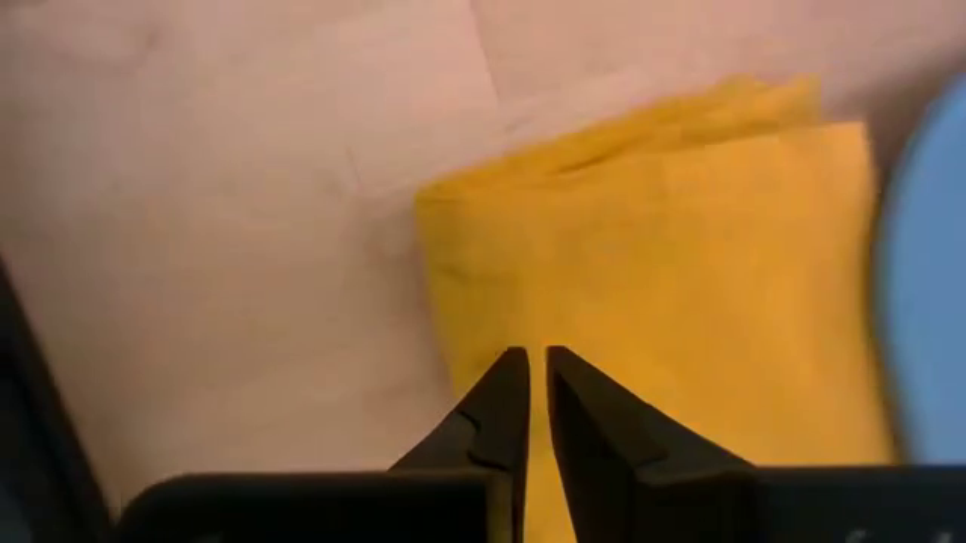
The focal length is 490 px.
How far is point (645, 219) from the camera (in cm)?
12.5
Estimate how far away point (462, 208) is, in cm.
12.0
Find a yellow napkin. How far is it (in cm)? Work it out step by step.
Pixel: (649, 243)
Edges: (449, 361), (864, 257)
Size in pixels = sqrt((864 - 449)**2 + (361 - 257)**2) = 428 px
Physical size ~ 11.4 cm
Depth = focal length * physical size / size in pixels = 490 * 11.4 / 428 = 13.1 cm
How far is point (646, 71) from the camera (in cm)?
13.3
